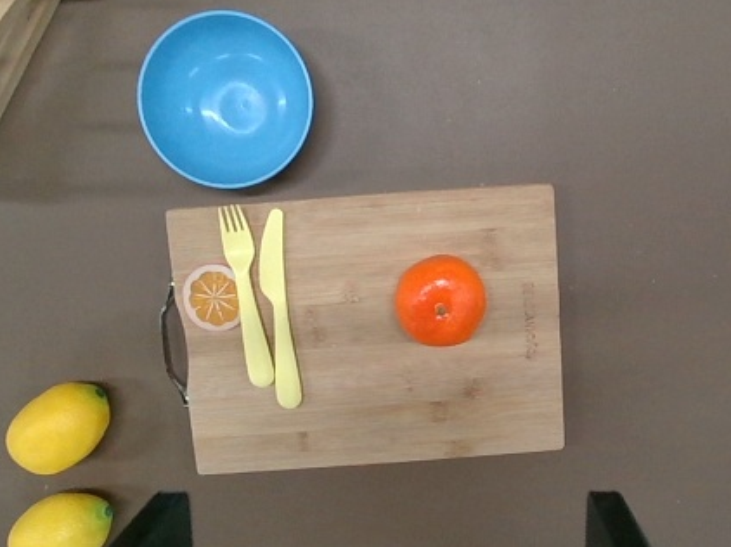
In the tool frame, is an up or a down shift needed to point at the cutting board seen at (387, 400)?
down
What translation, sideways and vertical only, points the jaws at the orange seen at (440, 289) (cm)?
1.5 right and 0.2 up
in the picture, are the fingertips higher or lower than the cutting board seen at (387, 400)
lower
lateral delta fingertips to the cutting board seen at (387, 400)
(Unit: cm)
3.1 left
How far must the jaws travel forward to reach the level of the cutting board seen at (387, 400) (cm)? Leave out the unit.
41.7
